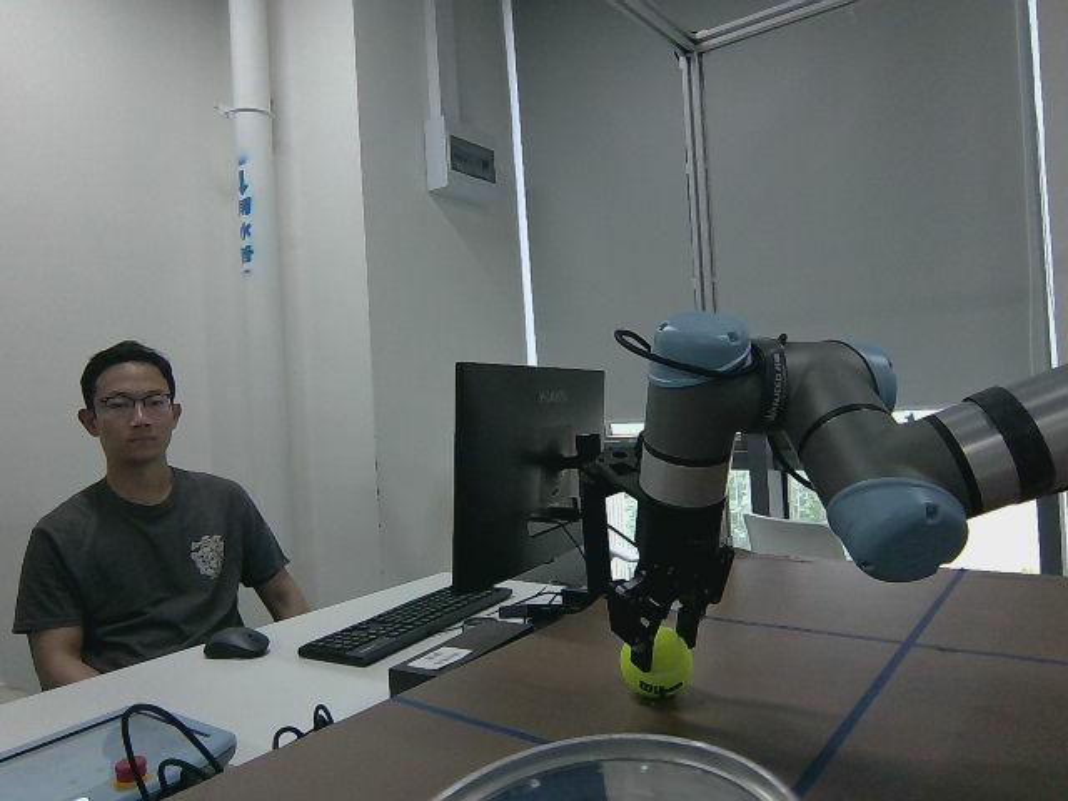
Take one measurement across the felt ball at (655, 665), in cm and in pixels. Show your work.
Actual size ≈ 6.7 cm
Opposite edges: (624, 681), (689, 650)
Size in the image = √((689 − 624)² + (681 − 650)²) = 72 px
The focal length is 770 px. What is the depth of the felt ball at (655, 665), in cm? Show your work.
Depth = focal length × actual size ÷ size in the image = 770 × 6.7 ÷ 72 = 71.7 cm
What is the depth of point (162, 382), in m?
1.62
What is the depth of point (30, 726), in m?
0.96
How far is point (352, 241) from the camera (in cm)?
235.4
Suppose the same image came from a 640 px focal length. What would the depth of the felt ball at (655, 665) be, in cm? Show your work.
Depth = focal length × actual size ÷ size in the image = 640 × 6.7 ÷ 72 = 59.6 cm
